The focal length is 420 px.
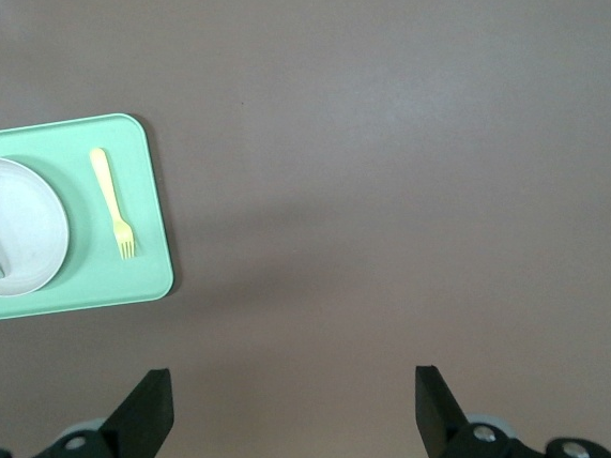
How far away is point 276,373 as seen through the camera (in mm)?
626

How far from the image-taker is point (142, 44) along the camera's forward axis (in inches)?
21.83

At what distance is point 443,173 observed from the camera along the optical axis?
56.1 centimetres

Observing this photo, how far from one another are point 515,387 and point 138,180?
628mm

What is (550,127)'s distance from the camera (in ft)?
1.775

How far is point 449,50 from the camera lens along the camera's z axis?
0.532 m

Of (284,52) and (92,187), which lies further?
(92,187)

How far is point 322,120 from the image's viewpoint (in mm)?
558

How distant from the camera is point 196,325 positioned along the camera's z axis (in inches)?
24.42

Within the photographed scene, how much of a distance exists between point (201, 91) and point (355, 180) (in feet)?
0.791

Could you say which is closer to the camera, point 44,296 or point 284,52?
point 284,52

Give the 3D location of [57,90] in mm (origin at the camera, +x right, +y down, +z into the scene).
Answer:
(-339, -190, 572)

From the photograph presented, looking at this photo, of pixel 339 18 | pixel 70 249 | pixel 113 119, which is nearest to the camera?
pixel 339 18

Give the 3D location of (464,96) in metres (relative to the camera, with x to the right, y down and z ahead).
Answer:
(0.213, -0.177, 0.541)

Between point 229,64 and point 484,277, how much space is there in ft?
1.511

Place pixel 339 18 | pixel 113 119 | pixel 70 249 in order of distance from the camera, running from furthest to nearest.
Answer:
pixel 70 249 > pixel 113 119 > pixel 339 18

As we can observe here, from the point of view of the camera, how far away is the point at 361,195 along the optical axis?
57.3 centimetres

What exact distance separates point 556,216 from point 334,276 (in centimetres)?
32.3

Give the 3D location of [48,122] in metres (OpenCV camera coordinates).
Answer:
(-0.355, -0.148, 0.580)

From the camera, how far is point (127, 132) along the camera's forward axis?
22.58 inches

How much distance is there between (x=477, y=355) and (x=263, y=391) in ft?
1.063

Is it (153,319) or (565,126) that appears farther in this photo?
(153,319)

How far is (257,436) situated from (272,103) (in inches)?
19.65
